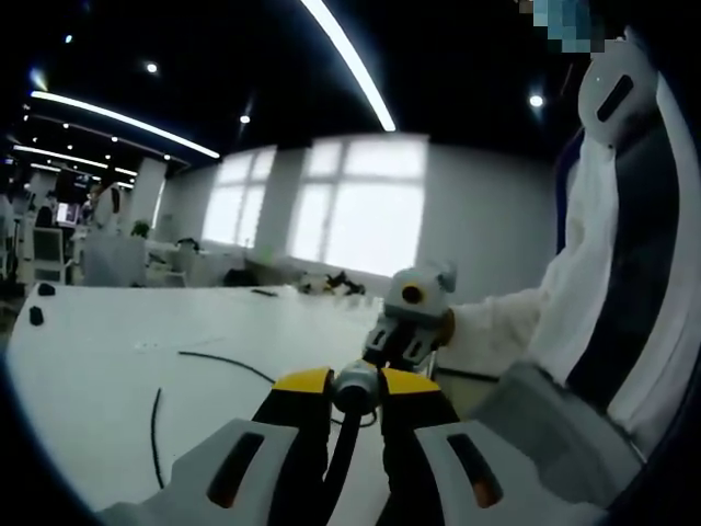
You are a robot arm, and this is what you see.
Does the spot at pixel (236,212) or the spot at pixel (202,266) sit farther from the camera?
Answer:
The spot at pixel (236,212).
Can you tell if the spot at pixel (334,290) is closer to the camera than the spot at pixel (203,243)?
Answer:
Yes.
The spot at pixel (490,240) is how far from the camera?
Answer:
2.1 m.
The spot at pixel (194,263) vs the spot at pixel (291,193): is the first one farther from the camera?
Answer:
No.
